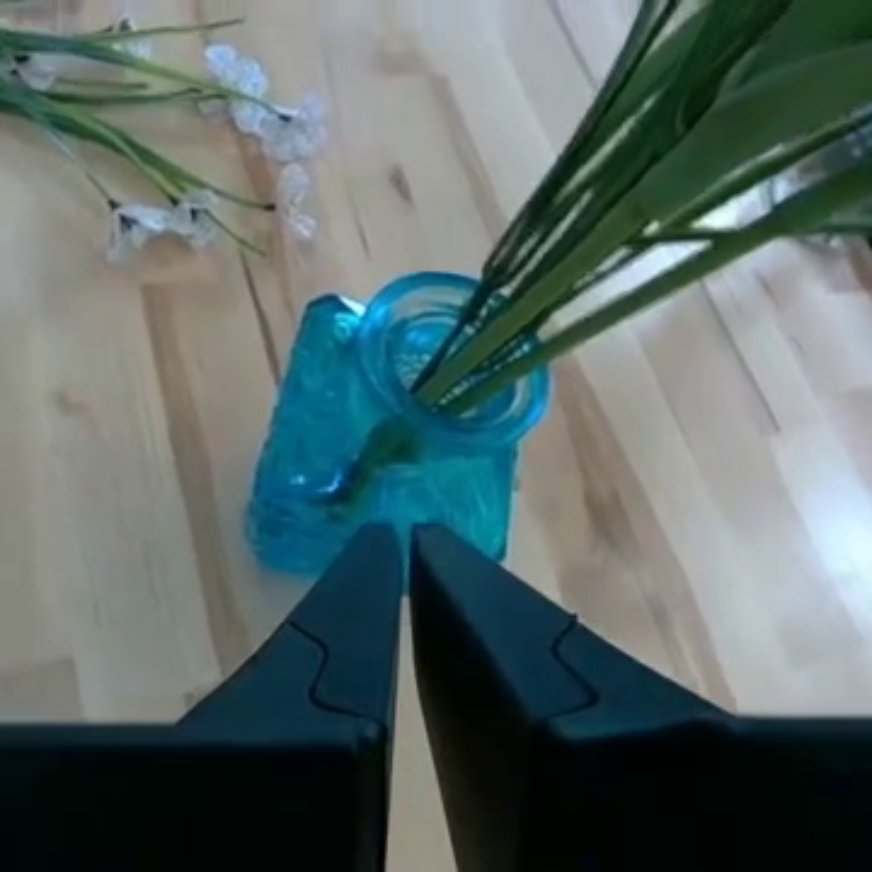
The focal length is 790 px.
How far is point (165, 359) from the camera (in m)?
0.297
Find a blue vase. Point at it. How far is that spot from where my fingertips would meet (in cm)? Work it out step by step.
Where the fingertips would meet: at (419, 564), depth: about 10.9 cm
Blue vase: at (362, 352), depth: about 17.8 cm
Ahead = object depth - fingertip depth = 17.8 - 10.9 = 6.9 cm
Right of the fingertips: about -0.6 cm
Down from the fingertips: about -3.6 cm
Total distance = sqrt(ahead^2 + right^2 + down^2) = sqrt(6.9^2 + (-0.6)^2 + (-3.6)^2) = 7.8 cm
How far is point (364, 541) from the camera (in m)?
0.098
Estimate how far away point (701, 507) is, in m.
0.336
